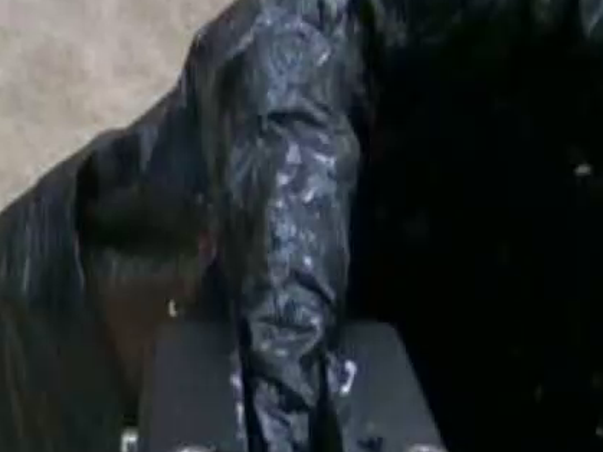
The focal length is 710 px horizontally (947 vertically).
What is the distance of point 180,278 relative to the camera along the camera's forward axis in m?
0.123

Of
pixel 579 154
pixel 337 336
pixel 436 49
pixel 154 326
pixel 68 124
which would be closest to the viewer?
pixel 337 336

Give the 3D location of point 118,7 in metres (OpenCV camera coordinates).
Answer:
(-0.208, -0.185, 0.794)

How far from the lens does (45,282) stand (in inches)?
5.22

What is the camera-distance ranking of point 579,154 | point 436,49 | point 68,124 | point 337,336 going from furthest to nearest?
point 68,124 > point 579,154 > point 436,49 > point 337,336

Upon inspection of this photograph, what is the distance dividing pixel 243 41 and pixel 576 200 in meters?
0.135

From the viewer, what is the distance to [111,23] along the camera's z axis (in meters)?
0.771

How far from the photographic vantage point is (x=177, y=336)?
0.329 ft

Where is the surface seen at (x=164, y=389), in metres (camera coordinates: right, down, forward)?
(-0.018, 0.016, 0.090)

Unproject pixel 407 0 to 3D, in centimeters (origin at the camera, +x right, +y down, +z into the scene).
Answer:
(2.0, -3.3, 14.8)

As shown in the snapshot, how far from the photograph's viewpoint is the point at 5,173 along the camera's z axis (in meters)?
0.582

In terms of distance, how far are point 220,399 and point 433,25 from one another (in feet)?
0.302

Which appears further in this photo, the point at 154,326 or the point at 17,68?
the point at 17,68

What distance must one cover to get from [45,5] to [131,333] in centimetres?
68.5

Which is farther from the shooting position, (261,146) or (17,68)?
(17,68)

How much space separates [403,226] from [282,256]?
113 millimetres

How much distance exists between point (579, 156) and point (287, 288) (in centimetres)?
14.0

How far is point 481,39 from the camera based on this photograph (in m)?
0.173

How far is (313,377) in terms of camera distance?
0.307 ft

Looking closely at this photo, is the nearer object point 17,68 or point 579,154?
point 579,154

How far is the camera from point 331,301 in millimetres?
99

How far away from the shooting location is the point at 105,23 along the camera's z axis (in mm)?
766

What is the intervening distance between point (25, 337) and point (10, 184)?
19.06 inches
